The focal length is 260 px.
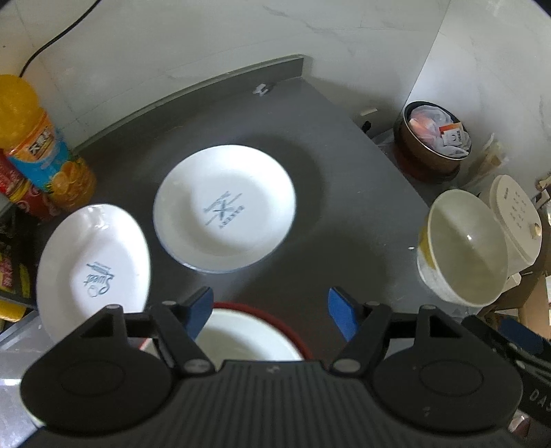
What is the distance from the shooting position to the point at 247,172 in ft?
1.098

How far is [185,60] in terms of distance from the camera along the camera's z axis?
1.037 ft

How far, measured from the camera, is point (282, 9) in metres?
0.306

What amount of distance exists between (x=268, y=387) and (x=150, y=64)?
40.7cm

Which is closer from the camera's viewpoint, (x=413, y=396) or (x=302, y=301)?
(x=413, y=396)

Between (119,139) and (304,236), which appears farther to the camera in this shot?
(119,139)

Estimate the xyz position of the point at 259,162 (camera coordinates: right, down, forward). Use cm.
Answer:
(-1.6, -8.9, 32.6)

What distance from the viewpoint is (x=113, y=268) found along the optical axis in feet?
0.940

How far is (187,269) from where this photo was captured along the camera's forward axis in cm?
29.6

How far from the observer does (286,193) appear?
1.013 feet

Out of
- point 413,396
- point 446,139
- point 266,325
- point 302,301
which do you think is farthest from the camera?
point 446,139

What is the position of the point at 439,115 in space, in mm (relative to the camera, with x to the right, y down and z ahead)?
(488, -333, 568)

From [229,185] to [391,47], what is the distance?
1.932 feet

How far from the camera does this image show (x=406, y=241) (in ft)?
1.035

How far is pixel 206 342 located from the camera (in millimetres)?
222

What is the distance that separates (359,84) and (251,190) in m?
0.496

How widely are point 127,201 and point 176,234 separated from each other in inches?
4.46

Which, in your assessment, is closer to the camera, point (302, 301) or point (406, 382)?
point (406, 382)

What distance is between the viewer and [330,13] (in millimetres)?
344

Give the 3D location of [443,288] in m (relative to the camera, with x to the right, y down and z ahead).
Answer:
(0.187, 0.064, 0.227)

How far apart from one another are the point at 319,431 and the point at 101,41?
40.6cm

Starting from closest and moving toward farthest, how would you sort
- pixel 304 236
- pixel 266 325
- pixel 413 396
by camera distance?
pixel 413 396, pixel 266 325, pixel 304 236

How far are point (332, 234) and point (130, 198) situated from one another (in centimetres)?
29.0
